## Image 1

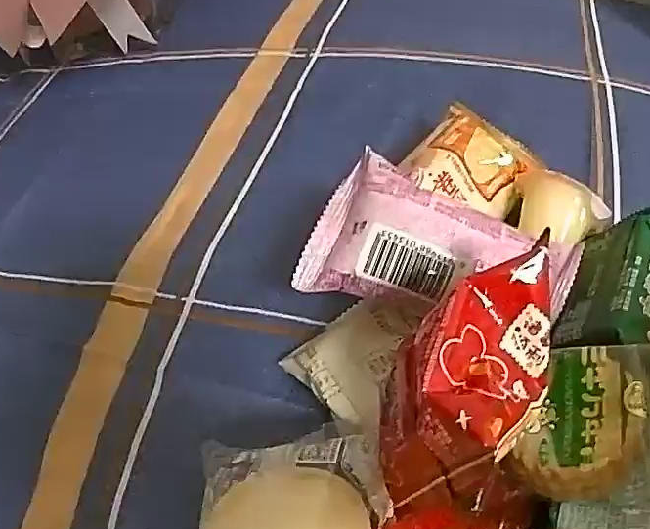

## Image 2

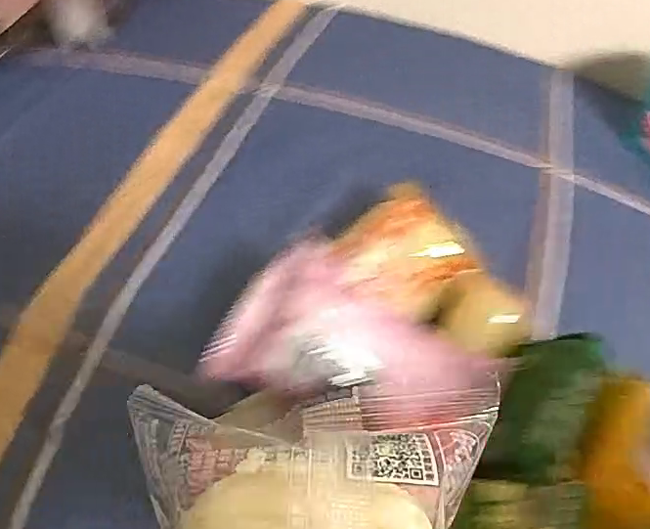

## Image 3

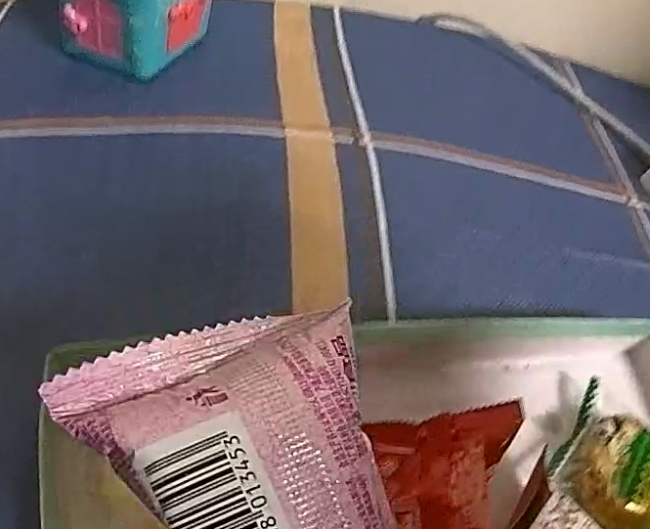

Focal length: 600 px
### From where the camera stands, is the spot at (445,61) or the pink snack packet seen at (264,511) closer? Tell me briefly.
The pink snack packet seen at (264,511).

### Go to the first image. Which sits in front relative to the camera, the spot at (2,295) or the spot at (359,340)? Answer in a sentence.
It's the spot at (359,340).

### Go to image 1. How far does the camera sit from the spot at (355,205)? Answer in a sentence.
I'd say 24 centimetres.

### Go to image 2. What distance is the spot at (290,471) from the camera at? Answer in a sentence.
The camera is 11 centimetres from the spot at (290,471).

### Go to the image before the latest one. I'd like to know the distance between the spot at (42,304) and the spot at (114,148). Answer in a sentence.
My estimate is 12 centimetres.

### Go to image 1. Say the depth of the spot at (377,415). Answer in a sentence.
Its depth is about 21 centimetres.

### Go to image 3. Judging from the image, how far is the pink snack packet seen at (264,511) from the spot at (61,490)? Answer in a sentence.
I'd say 11 centimetres.

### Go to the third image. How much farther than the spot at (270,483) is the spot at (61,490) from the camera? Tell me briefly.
Close to 7 centimetres.

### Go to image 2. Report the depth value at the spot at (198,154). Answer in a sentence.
The spot at (198,154) sits about 36 centimetres away.

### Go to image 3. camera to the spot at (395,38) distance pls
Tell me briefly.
42 centimetres or so.

